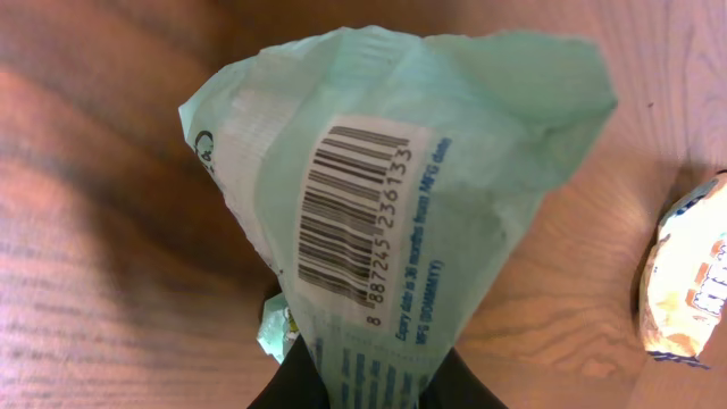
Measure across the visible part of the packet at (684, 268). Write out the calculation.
Physical size ≈ 16.6 cm
Edge pixels: (679, 361), (689, 195)
Apparent size = sqrt((689 - 679)^2 + (361 - 195)^2) = 166 px
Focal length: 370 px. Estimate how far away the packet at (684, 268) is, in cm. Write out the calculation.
Depth = focal length * physical size / apparent size = 370 * 16.6 / 166 = 37.0 cm
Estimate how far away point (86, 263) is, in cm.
8.6
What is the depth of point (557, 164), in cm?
6.0
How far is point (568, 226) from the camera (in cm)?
24.2
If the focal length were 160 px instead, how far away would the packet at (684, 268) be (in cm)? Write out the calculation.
Depth = focal length * physical size / apparent size = 160 * 16.6 / 166 = 16.0 cm
